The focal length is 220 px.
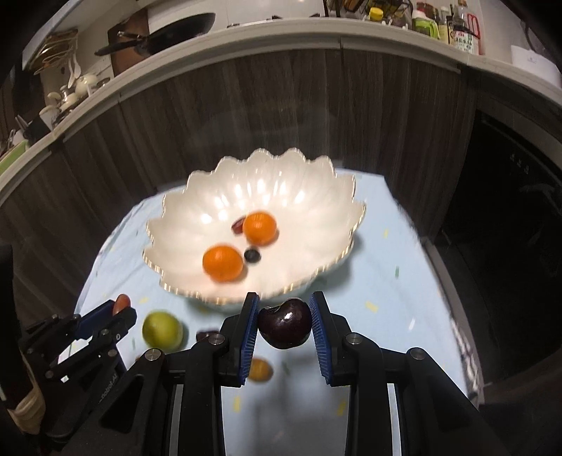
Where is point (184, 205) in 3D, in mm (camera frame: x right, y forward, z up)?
(-161, 322, 59)

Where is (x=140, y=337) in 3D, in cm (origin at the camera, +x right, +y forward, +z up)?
(-18.4, 21.2, -12.3)

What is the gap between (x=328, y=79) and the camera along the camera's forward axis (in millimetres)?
393

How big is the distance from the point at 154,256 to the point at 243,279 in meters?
0.116

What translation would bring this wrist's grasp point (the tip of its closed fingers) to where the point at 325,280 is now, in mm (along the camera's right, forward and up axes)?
(47, 120, -10)

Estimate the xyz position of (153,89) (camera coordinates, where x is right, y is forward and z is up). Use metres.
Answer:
(-0.336, 0.376, 0.390)

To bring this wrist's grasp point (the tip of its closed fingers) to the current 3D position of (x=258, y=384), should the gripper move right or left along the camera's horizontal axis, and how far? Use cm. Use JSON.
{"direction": "left", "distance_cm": 2.6}

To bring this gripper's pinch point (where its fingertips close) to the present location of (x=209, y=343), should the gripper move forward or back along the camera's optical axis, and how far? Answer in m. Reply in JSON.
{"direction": "back", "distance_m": 0.058}

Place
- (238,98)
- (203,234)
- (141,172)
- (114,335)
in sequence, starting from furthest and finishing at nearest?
(141,172), (238,98), (203,234), (114,335)

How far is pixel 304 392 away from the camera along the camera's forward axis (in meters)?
0.165

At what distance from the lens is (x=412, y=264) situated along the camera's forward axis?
238mm

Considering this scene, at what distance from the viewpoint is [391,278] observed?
233 mm

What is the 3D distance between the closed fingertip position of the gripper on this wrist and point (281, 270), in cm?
13.2

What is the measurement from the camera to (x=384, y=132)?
1.584ft

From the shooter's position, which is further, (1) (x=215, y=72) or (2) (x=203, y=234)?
(1) (x=215, y=72)

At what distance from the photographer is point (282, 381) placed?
17.6 centimetres

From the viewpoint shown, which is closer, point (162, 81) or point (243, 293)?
point (243, 293)

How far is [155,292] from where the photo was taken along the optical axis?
0.261 m

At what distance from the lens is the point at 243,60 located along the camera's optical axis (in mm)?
357

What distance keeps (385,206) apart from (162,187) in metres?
0.633

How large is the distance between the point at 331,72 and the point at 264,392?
23.14 inches

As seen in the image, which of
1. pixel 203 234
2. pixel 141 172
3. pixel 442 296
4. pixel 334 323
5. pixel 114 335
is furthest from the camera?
pixel 141 172

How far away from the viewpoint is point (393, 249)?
0.261 metres

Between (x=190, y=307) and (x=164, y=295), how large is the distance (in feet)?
0.162

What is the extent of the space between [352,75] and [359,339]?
541mm

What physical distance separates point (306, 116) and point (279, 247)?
0.368m

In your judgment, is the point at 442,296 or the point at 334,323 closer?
the point at 334,323
